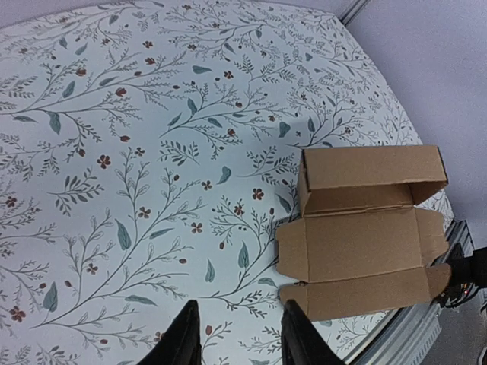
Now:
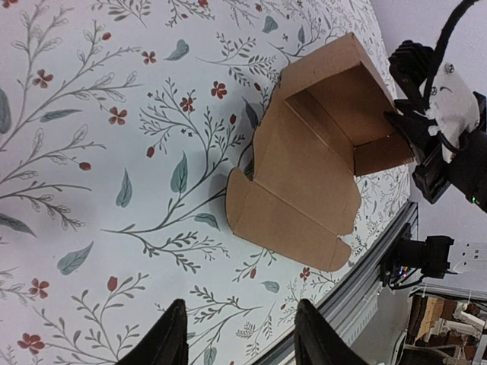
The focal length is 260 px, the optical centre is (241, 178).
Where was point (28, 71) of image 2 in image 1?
[133, 208]
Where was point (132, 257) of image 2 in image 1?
[220, 312]
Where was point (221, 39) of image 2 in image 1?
[251, 156]
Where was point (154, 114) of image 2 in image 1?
[219, 221]
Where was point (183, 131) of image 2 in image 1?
[239, 228]
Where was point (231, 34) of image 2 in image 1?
[257, 149]
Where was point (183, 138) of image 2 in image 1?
[240, 232]
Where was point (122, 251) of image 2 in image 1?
[213, 309]
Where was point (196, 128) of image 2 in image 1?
[248, 224]
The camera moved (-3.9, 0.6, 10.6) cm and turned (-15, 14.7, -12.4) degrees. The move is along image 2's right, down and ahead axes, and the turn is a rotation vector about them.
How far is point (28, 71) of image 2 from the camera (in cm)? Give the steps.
Same point in image 1: (133, 208)
Lens distortion: too large to triangulate
Estimated depth: about 12.4 cm
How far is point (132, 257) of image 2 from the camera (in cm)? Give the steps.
Same point in image 1: (220, 312)
Lens distortion: too large to triangulate
Estimated depth: about 17.2 cm
